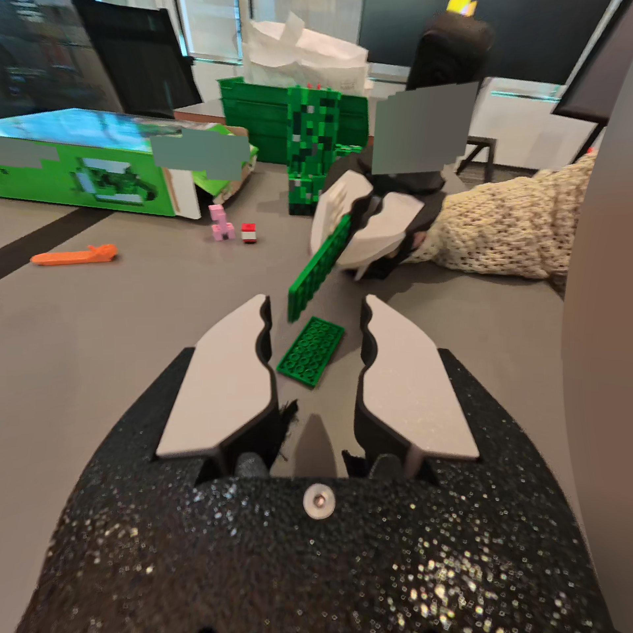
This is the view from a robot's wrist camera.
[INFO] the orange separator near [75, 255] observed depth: 0.274 m
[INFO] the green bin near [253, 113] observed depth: 0.511 m
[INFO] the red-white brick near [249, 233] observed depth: 0.319 m
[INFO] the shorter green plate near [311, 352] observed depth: 0.211 m
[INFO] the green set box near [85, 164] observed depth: 0.320 m
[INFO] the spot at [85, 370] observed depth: 0.188 m
